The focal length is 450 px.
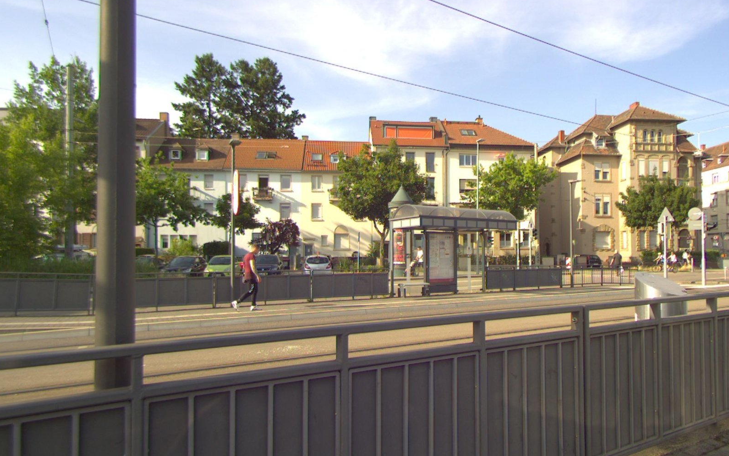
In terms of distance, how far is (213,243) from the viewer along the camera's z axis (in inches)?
1655

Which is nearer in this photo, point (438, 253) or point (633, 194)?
point (438, 253)

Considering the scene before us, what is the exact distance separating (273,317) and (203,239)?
111 ft

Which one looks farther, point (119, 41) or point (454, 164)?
point (454, 164)

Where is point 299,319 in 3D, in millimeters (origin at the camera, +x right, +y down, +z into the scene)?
(-1484, 2031, 10517)

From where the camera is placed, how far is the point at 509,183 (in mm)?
36891

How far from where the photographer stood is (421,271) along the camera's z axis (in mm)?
16032

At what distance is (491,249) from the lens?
1863 inches

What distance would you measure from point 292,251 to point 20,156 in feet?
75.7

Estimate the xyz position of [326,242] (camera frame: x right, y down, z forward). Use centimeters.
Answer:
(-397, 151, 4858)

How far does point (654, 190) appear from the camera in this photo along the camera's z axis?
39633 mm

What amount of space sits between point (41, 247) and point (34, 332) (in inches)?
625

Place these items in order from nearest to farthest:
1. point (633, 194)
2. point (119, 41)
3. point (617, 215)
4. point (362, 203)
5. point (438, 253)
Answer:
point (119, 41), point (438, 253), point (362, 203), point (633, 194), point (617, 215)

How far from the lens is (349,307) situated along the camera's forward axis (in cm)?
1157

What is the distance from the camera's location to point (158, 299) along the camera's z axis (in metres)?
12.2

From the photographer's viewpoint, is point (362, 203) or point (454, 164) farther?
point (454, 164)

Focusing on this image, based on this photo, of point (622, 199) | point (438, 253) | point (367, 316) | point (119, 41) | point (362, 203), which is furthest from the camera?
point (622, 199)

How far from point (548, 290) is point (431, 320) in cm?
687

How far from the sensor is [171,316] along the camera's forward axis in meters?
9.91

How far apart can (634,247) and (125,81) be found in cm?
5581

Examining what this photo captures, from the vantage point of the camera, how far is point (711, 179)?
223 ft

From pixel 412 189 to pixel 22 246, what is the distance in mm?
26460

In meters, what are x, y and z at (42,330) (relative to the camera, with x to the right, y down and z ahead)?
(-5.93, 1.82, 8.65)
